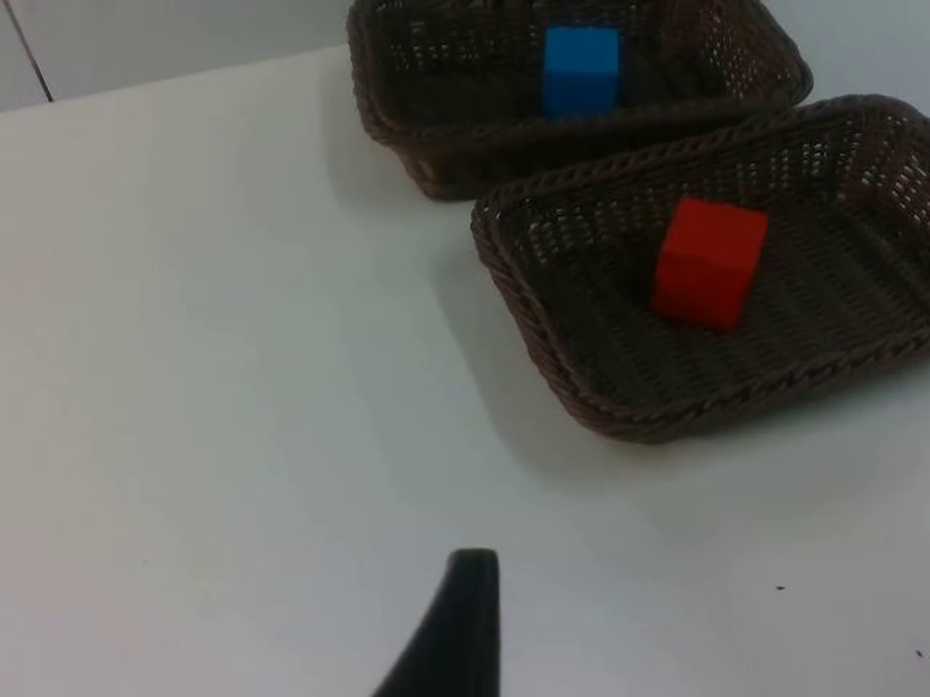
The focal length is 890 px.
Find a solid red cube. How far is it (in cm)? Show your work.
Pixel: (712, 247)
Endpoints: (692, 321), (723, 205)
Apparent span = sqrt((723 - 692)^2 + (321 - 205)^2) = 120 px
Real span: about 6.7 cm
Distance from the camera = focal length * real span / apparent span = 890 * 6.7 / 120 = 49.7 cm
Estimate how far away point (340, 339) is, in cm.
53.4
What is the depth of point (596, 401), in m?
0.419
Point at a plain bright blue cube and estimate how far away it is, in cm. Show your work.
Pixel: (583, 54)
Endpoints: (544, 71), (620, 74)
Apparent span = sqrt((620 - 544)^2 + (74 - 71)^2) = 76 px
Real span: about 4.9 cm
Distance from the camera = focal length * real span / apparent span = 890 * 4.9 / 76 = 57.4 cm
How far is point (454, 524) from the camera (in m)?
0.450
